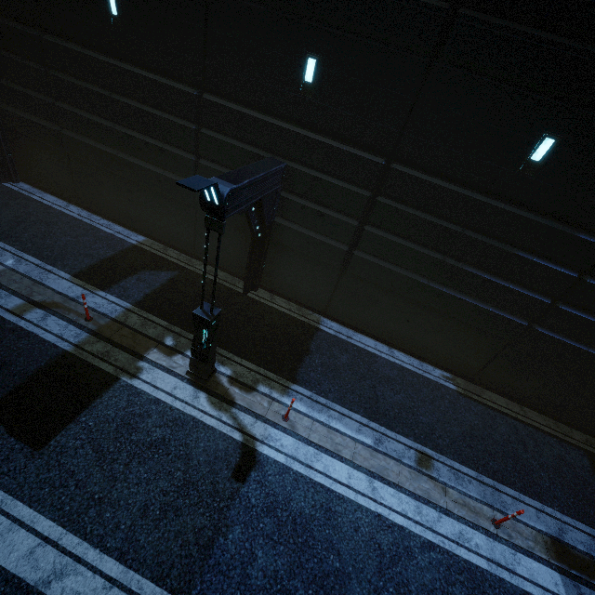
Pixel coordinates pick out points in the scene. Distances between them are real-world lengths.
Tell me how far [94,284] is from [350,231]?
8.64 metres

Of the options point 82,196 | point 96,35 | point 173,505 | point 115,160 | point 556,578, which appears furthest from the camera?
point 82,196

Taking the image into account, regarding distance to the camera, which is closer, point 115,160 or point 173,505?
point 173,505

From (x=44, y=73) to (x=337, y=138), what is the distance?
10560 mm

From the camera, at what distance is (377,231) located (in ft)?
30.4

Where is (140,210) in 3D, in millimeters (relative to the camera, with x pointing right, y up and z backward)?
(-6471, 3591, -12289)

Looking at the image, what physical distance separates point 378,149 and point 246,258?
6086 millimetres

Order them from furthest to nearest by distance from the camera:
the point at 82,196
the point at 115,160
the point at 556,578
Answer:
the point at 82,196
the point at 115,160
the point at 556,578

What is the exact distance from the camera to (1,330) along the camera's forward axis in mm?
7883

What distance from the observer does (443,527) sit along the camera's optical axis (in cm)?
699

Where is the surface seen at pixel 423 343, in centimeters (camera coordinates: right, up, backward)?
(467, -171, -1102)

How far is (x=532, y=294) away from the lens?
868 centimetres

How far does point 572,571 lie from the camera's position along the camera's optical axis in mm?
6961

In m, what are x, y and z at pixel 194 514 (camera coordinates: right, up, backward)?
(-2.06, -4.36, -5.98)

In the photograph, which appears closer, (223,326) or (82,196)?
(223,326)

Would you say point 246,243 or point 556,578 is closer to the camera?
point 556,578

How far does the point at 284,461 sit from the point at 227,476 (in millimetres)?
1381

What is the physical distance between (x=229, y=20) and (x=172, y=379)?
9.68m

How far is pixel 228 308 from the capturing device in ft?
35.2

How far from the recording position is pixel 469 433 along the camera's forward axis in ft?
30.3

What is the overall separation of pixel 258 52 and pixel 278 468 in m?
10.7

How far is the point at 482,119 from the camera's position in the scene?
718cm

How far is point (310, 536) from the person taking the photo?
619 cm
